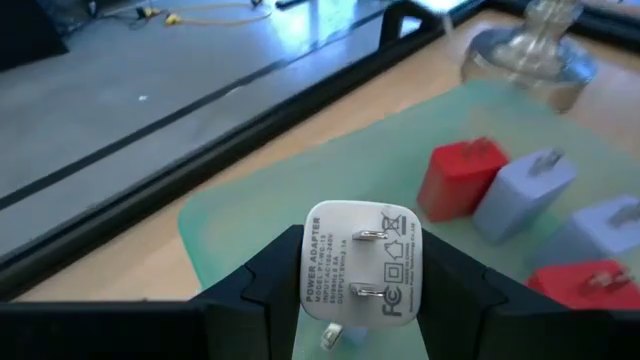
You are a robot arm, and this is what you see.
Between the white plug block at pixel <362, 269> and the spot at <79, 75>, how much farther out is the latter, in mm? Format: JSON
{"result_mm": 1838}
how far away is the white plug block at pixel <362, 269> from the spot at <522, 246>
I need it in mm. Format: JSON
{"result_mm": 205}
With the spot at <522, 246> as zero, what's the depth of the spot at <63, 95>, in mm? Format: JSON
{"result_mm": 1561}
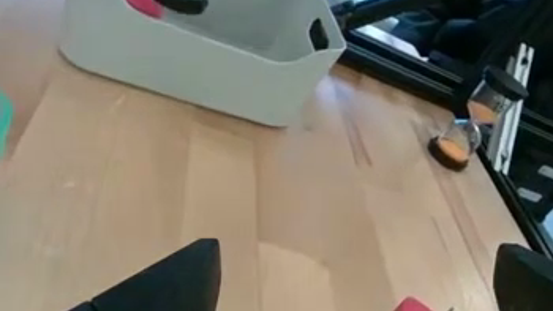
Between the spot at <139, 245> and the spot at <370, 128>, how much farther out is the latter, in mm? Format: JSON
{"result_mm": 225}
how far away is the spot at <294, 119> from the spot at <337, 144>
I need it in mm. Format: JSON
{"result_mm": 42}
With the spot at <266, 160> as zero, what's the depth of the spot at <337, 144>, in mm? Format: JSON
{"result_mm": 63}
